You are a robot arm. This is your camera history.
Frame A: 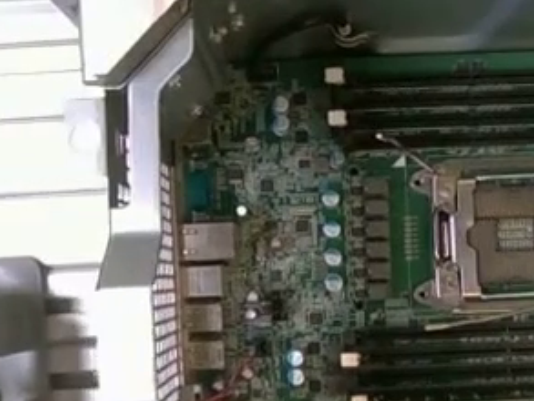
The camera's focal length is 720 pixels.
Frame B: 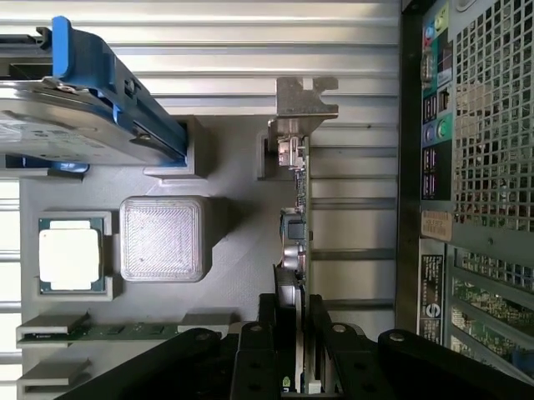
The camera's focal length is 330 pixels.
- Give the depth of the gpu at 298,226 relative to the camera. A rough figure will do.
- 17 cm
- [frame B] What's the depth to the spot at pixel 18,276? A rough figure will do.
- 25 cm
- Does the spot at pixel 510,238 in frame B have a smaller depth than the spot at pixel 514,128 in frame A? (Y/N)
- Y
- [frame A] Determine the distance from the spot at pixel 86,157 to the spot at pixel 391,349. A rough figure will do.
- 18 cm
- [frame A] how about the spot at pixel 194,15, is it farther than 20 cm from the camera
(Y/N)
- Y
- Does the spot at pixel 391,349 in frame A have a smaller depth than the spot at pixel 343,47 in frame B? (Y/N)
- N
